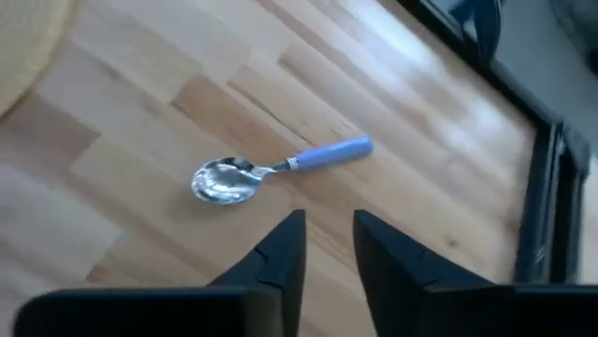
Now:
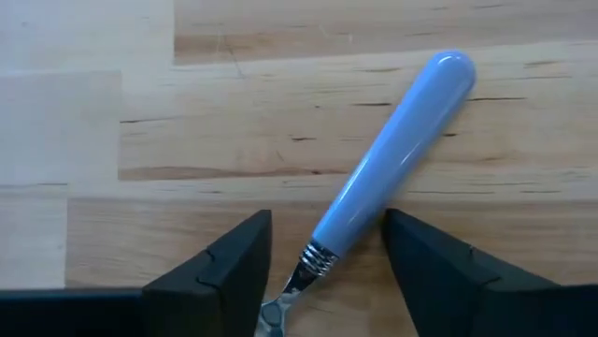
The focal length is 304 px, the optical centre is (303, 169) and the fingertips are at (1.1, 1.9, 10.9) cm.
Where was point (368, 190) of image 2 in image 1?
[321, 158]
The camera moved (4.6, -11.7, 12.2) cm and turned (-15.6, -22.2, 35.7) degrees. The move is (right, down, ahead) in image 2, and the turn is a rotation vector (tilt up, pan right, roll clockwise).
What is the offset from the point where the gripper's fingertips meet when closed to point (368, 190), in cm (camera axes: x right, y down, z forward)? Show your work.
In image 1: (321, 158)
Lens distortion: small
Corrected for the turn = (321, 158) rotated by (15.6, 22.2, -35.7) degrees = (405, 22)
Disparity in y = 22 - 190 = -168 px
Pixels from centre = 22 - 169 = -147 px
Depth = (focal length · move down - pixels from centre · move ahead) / disparity = (304 · (-11.7) - (-147) · 12.2) / (-168) = (-3556.8 - (-1793.4)) / (-168) = -1763.4 / (-168) = 10.5 cm
Right of the camera = (x - centre x) · depth / focal length = (368 - 303) · 10.5 / 304 = 2.2 cm
Down from the camera = (y - centre y) · depth / focal length = (190 - 169) · 10.5 / 304 = 0.7 cm
From the fingertips = (right, down, depth) - fingertips = (2.2, 0.7, 10.5) - (1.1, 1.9, 10.9) = (1.1, -1.2, -0.4) cm
Between the fingers? maybe
